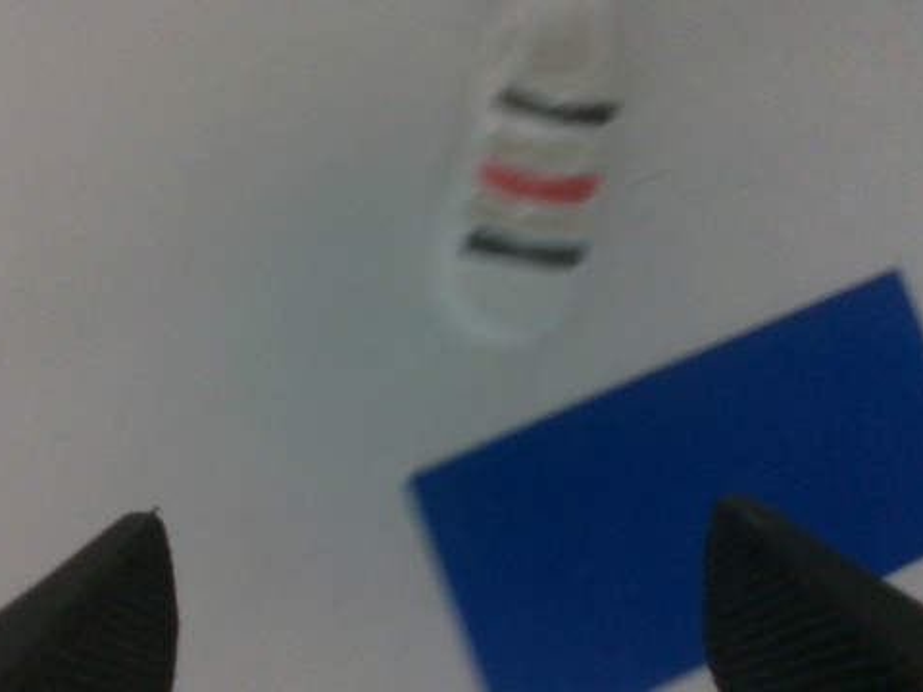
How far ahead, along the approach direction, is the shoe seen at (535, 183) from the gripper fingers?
0.209 m
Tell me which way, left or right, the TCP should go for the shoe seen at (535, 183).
right
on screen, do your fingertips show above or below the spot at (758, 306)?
below
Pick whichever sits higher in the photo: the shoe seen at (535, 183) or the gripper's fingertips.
the shoe seen at (535, 183)
